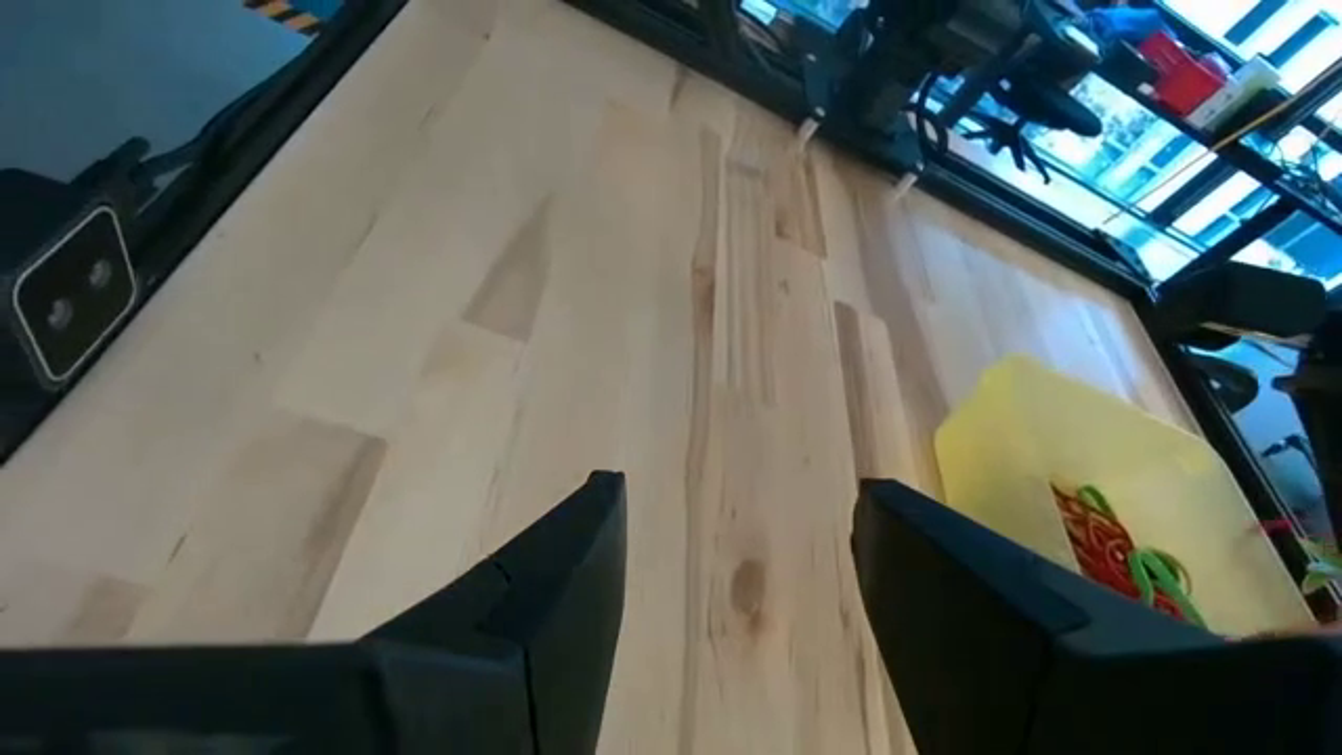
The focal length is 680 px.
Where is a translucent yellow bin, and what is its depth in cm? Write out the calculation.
Pixel: (1171, 491)
Edge pixels: (950, 415), (1289, 577)
Size in pixels = sqrt((1289 - 950)^2 + (577 - 415)^2) = 376 px
Real size ≈ 22.8 cm
Distance = focal length * real size / size in pixels = 680 * 22.8 / 376 = 41.2 cm
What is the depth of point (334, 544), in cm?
22.2
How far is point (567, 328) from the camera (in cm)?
32.8
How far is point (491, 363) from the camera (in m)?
0.295
